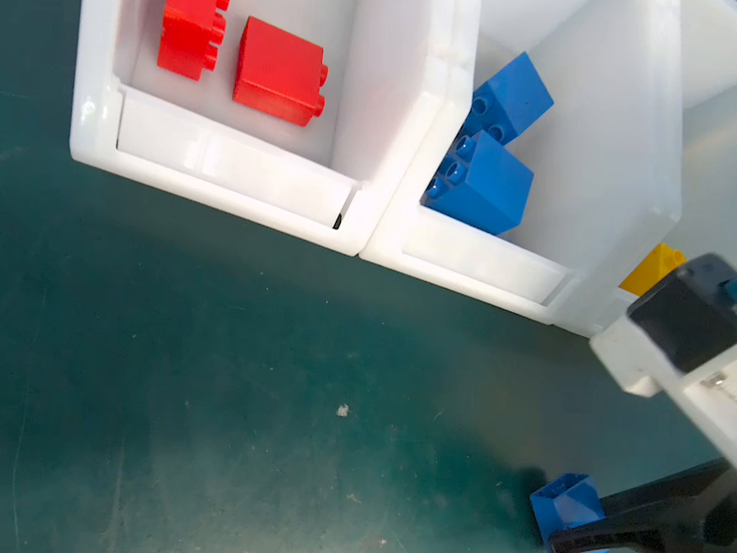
Relative to the camera, the surface at (121, 510) sits at a depth of 0.158m.
Of the two, the surface at (392, 136) and the surface at (648, 159), the farther is the surface at (648, 159).
The surface at (19, 108) lies at roughly 0.168m from the camera.
The distance between the lens and the surface at (479, 320) is 0.266m.
